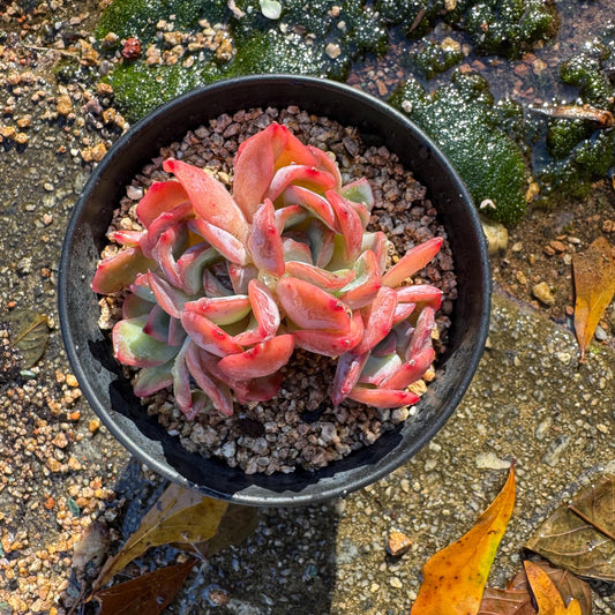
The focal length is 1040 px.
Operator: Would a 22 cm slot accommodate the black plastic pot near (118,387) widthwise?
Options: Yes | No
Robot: Yes
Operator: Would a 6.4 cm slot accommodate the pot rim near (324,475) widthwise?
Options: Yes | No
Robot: No
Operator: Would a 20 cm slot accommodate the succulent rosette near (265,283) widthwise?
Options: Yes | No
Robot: Yes
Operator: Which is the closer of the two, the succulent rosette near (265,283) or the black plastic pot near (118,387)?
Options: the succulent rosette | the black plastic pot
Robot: the succulent rosette
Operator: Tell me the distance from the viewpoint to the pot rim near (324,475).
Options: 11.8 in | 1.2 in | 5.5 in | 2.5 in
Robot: 11.8 in
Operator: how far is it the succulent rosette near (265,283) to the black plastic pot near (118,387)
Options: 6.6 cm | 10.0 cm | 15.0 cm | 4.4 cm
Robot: 6.6 cm
